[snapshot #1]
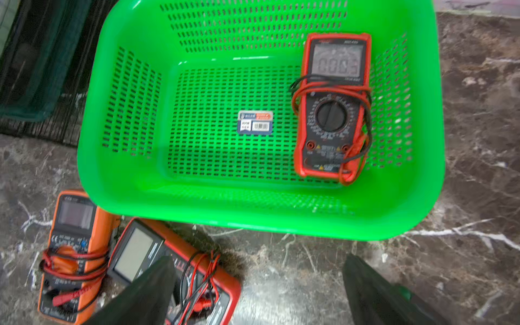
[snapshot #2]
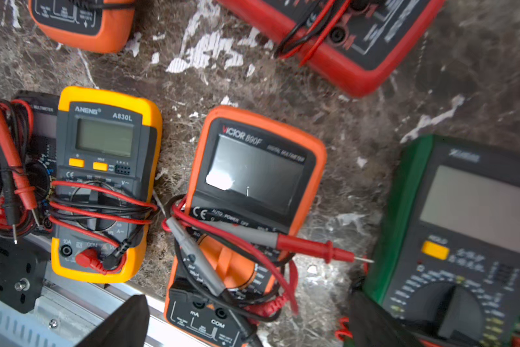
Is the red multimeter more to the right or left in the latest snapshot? right
